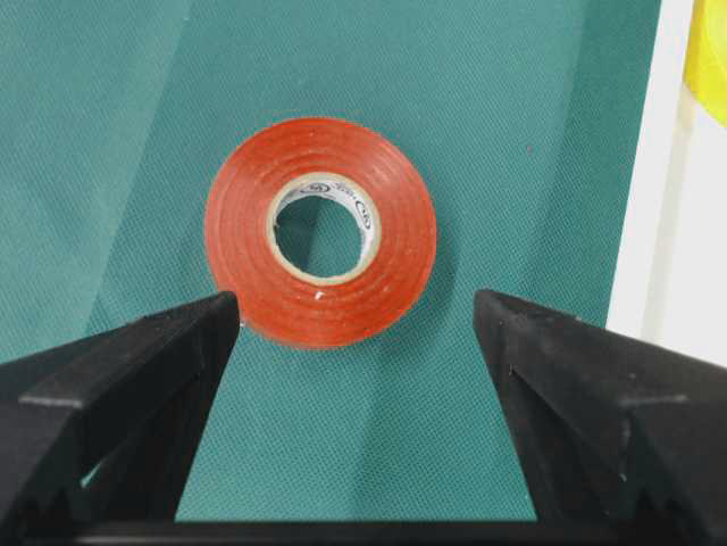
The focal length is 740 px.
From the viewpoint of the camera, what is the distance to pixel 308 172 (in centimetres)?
23.4

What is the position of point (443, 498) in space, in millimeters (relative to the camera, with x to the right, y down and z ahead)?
(28, 70, 242)

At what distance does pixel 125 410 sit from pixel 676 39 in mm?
220

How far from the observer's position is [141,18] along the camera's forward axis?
251 mm

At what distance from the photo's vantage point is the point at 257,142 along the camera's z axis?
0.232 meters

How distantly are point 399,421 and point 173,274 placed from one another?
0.088 metres

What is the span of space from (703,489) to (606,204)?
210 millimetres

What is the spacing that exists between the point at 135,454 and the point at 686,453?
8.6cm

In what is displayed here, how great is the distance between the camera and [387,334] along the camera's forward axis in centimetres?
24.8

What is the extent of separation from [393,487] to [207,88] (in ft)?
0.483

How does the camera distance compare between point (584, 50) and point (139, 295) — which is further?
point (584, 50)

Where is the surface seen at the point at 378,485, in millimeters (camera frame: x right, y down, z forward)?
(6, 65, 239)

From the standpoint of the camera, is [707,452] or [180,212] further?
[180,212]

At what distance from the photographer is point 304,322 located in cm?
22.5

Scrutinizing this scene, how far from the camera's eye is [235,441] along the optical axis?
0.763ft

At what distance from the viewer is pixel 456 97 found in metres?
0.269

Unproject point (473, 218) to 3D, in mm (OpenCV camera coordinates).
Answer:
(40, -23, 262)

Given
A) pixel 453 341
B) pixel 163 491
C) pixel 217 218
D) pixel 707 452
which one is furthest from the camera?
pixel 453 341

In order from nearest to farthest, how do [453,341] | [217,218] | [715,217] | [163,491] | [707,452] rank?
[707,452], [163,491], [217,218], [453,341], [715,217]

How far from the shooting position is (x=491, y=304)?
14.4cm

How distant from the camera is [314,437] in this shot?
23.8 centimetres

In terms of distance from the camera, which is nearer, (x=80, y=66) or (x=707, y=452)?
(x=707, y=452)

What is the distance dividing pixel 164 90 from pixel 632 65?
177mm
